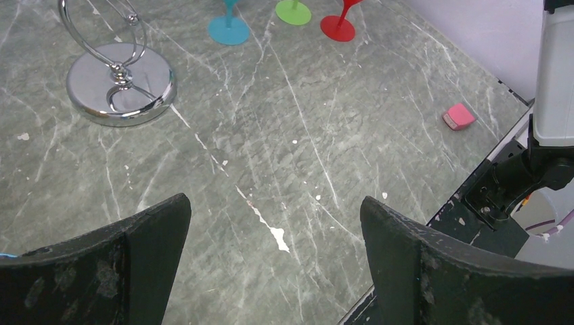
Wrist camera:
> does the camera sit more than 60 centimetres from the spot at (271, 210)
No.
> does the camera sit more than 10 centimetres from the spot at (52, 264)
No.
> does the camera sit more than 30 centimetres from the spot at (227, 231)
Yes.
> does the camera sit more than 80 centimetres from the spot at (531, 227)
No.
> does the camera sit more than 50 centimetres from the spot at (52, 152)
No.
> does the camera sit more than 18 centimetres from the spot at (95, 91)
Yes.
